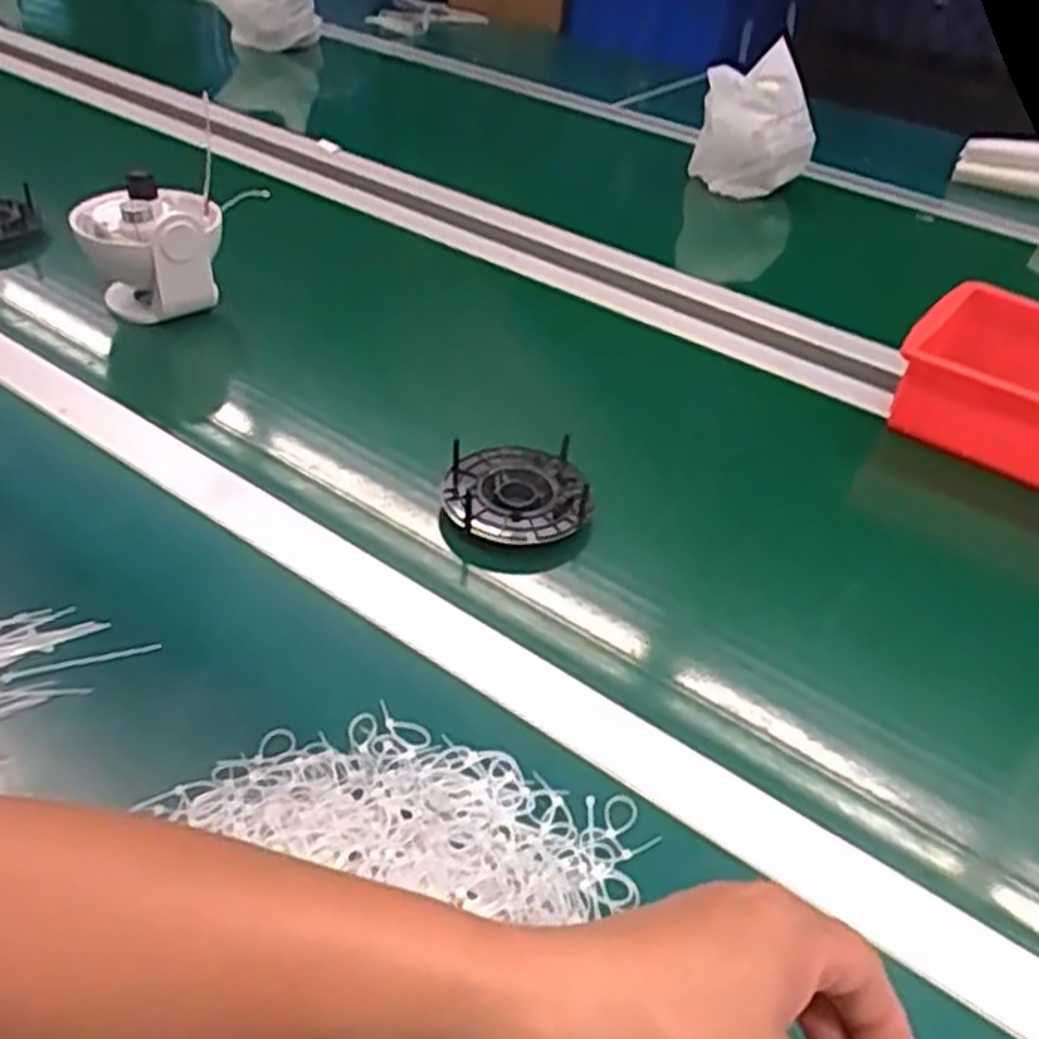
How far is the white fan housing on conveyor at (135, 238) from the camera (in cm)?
79.8
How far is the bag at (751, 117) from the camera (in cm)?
111.9
